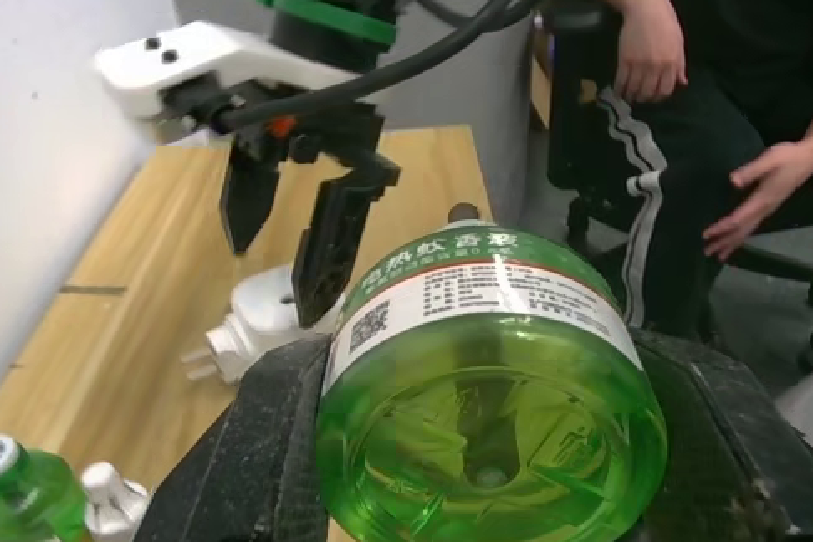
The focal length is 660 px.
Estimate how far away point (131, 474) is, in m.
0.307
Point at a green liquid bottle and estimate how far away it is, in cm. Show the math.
Pixel: (490, 400)
Endpoints: (325, 372), (665, 436)
Span in the image = √((665 − 325)² + (436 − 372)²) = 346 px
True span ≈ 4.0 cm
Depth = focal length × true span / span in the image = 660 × 4.0 / 346 = 7.6 cm
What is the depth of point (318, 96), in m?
0.253
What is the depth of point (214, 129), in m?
0.246
